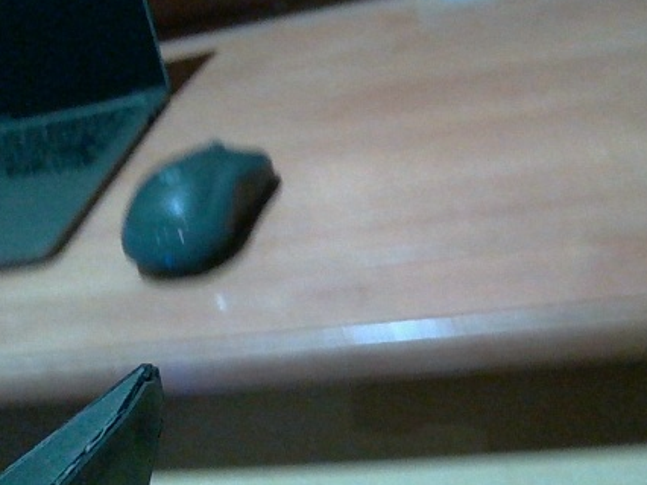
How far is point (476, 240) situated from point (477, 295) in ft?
0.111

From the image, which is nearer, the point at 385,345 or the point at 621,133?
the point at 385,345

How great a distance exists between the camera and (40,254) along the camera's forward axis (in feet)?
1.069

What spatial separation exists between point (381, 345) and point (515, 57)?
0.879 feet

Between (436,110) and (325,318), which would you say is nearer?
(325,318)

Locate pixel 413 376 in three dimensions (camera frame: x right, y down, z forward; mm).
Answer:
(35, 52, 233)

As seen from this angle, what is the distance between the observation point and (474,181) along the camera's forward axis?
29.6 cm

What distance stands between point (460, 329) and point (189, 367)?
10.9 cm

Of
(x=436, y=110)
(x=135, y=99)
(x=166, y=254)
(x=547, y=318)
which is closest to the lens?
(x=547, y=318)

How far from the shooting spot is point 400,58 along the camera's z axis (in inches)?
17.98

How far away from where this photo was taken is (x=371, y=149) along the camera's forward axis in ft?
1.143

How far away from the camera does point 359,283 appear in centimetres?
25.7

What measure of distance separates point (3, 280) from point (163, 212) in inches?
4.33

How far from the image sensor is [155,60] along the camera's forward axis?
48.8cm

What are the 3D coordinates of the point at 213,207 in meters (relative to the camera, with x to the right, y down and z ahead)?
(-0.051, -0.016, 0.288)

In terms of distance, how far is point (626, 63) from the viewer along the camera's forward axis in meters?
0.364

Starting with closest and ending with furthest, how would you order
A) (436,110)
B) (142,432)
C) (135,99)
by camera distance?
1. (142,432)
2. (436,110)
3. (135,99)

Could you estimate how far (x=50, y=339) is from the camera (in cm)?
27.7

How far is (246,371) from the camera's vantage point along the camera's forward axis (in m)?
0.241

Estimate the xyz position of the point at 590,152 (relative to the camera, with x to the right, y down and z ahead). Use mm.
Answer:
(132, -44, 293)

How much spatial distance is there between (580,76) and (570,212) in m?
0.144

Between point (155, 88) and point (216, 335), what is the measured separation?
30.6 centimetres

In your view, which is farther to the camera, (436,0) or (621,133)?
(436,0)
